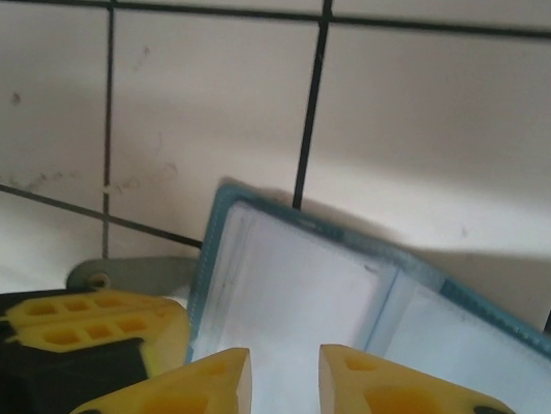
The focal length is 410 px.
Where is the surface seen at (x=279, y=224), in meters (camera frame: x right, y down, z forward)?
(0.002, 0.007, 0.172)

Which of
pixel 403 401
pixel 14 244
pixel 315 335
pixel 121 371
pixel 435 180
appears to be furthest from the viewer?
pixel 14 244

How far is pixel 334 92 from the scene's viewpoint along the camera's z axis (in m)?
0.155

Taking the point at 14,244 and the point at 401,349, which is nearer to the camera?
the point at 401,349

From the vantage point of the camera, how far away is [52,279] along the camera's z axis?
0.233 metres

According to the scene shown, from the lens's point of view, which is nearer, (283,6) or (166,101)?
(283,6)

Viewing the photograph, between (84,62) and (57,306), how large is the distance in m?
0.117

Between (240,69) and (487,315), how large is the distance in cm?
13.3

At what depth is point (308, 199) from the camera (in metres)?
0.166

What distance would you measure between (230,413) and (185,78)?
0.146 metres

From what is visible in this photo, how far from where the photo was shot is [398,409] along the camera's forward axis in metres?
0.070

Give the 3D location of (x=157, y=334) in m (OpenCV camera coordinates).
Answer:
(-0.041, 0.044, 0.140)

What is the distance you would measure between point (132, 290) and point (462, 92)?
0.158 m

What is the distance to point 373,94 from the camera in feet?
0.491

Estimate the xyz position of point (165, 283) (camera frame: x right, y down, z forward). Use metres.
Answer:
(-0.054, 0.038, 0.201)

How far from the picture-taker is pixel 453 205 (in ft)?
0.480

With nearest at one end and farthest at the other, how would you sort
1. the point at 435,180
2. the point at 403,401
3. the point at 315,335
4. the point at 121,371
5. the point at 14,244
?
the point at 403,401
the point at 121,371
the point at 435,180
the point at 315,335
the point at 14,244

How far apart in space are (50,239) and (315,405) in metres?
0.168

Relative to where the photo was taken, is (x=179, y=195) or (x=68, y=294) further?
(x=179, y=195)

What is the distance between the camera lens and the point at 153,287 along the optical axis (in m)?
0.203

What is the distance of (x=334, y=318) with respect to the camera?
16.5cm

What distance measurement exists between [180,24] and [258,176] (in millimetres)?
72

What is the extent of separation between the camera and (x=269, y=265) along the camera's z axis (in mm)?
175
